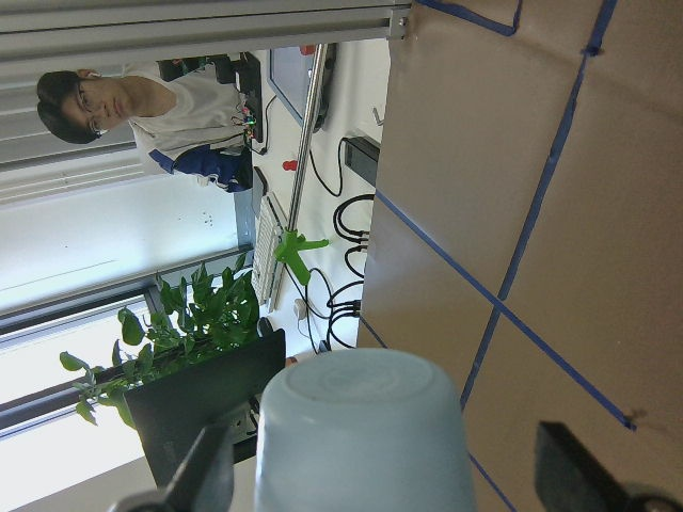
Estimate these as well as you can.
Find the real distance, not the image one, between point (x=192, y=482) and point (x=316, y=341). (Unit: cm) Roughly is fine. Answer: About 115 centimetres
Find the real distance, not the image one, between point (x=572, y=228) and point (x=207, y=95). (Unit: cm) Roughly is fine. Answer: About 125 centimetres
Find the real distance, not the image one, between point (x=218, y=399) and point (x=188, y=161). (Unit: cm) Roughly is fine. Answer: About 80 centimetres
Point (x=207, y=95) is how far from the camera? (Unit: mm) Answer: About 1422 millimetres
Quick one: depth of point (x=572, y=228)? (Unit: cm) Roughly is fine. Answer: About 41 centimetres
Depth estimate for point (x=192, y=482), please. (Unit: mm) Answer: About 114 millimetres
